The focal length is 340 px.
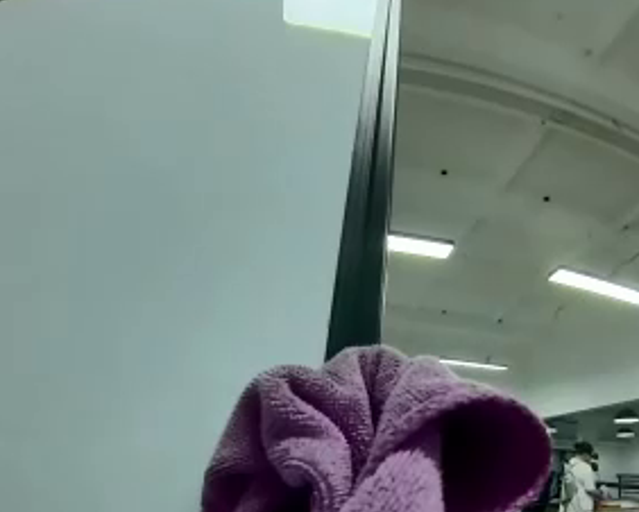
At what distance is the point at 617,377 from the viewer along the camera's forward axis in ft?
10.863

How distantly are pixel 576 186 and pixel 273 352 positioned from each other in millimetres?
3476

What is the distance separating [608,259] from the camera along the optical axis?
3.233 m

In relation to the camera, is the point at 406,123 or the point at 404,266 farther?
the point at 404,266

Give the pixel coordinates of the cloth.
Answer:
(370, 497)

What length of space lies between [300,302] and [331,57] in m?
0.187

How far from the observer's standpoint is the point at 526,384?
4479 mm

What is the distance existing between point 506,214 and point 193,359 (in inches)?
144.04

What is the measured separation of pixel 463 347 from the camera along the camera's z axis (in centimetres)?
463.7

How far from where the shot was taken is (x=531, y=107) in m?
2.039

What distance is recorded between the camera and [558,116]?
2018 mm

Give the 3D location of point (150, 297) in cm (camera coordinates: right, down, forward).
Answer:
(-7.4, 1.5, 14.4)

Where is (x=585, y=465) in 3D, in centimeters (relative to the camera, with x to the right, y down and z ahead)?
(272.7, 194.2, 240.6)

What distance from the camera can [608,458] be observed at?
138.49 inches

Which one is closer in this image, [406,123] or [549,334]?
[406,123]

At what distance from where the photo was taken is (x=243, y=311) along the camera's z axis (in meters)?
0.140

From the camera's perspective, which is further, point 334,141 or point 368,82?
point 368,82

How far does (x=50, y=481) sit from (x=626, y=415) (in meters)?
5.810
